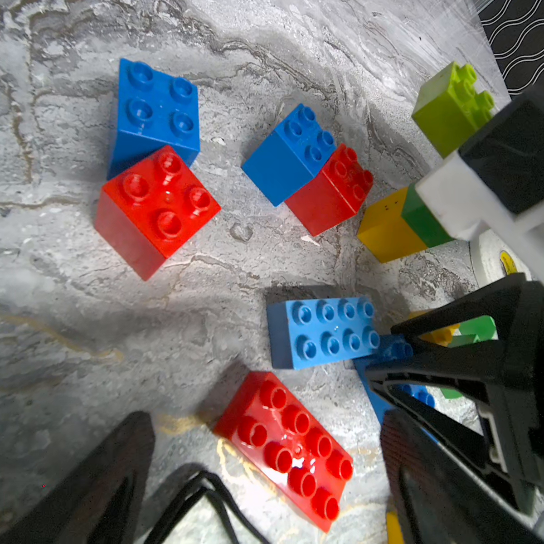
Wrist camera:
<question>How far forward until the jaws are level with the red oblong brick @ [287, 447], in centimeters?</question>
<answer>2 centimeters</answer>
<question>What vertical correction in the tool frame aligns the tool tip with the red oblong brick @ [287, 447], in centimeters?</question>
<answer>4 centimeters down</answer>
